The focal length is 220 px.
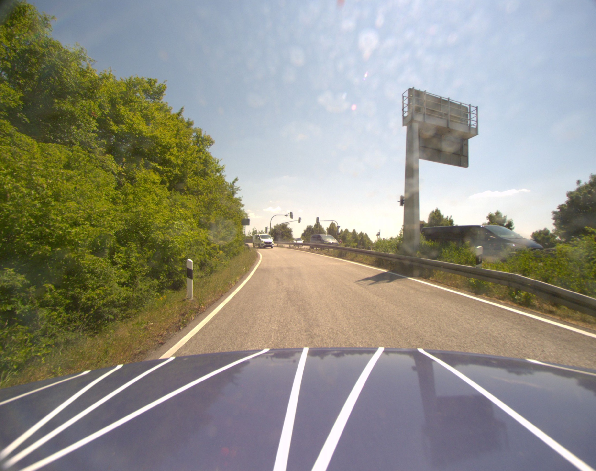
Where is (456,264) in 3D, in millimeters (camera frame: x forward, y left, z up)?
(7256, -5365, -977)

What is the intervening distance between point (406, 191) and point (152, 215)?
10.1 meters

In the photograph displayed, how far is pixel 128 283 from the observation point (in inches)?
197

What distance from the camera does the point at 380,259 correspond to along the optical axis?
34.7 feet

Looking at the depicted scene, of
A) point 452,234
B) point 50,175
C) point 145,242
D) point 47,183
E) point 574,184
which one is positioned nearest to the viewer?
point 47,183

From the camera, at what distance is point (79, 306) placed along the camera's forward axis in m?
3.90

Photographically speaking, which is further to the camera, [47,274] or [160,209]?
[160,209]

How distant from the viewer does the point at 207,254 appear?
10.1 metres

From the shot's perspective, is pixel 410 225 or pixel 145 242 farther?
pixel 410 225

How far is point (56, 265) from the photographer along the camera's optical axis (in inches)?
138

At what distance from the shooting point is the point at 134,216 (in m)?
5.43

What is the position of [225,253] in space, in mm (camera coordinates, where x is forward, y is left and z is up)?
(11812, 3766, -952)

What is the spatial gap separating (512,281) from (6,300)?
390 inches

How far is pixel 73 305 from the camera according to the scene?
389 centimetres

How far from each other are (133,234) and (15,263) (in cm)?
287

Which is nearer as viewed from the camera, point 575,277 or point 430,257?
point 575,277

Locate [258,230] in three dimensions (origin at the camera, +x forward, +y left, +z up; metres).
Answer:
(69.55, 12.05, 1.53)

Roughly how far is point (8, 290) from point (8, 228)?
0.81 metres

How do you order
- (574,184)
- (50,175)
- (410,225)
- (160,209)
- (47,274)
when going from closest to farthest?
(47,274) → (50,175) → (160,209) → (410,225) → (574,184)

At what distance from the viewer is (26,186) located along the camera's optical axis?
309cm

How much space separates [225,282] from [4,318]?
4.62 meters

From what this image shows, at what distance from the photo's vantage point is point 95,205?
4.86 m

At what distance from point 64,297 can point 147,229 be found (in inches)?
98.5
